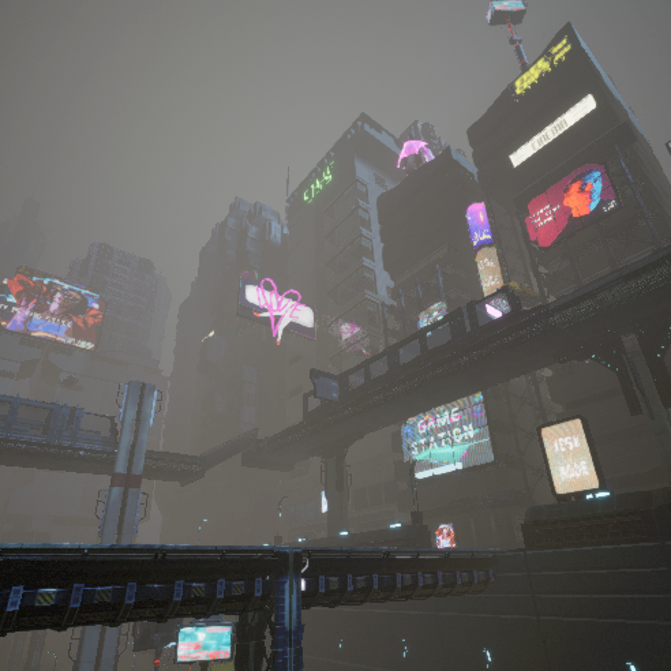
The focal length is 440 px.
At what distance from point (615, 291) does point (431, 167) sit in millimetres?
35611

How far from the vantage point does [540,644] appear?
62.9 ft

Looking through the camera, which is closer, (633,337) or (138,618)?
(138,618)

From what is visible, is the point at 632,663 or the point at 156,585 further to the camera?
the point at 632,663

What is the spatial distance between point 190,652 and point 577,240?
3897 centimetres

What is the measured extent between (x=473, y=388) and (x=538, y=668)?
17.0 m

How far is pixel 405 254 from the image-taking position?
5241cm

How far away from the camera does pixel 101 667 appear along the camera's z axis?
27647mm

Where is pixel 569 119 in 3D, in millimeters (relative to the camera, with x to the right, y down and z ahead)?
(20173, -18424, 39494)

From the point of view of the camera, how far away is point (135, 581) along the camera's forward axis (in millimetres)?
12203

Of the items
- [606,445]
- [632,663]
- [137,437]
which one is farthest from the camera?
[137,437]

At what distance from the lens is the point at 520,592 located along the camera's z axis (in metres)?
20.6

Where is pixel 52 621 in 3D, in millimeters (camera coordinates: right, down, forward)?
(-7253, 7342, 10556)

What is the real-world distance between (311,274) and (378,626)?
2362 inches

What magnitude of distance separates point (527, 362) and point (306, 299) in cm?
5302

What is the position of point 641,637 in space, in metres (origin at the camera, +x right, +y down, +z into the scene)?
(12.11, 11.98, 16.38)

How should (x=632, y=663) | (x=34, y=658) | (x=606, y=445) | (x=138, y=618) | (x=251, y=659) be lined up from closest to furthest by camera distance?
(x=138, y=618)
(x=251, y=659)
(x=632, y=663)
(x=606, y=445)
(x=34, y=658)

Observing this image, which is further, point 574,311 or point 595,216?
point 595,216

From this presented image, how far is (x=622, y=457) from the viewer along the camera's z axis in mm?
28234

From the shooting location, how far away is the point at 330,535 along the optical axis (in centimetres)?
3655

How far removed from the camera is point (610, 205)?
107 feet

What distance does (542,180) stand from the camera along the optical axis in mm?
39677

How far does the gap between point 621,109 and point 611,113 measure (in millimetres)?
6897
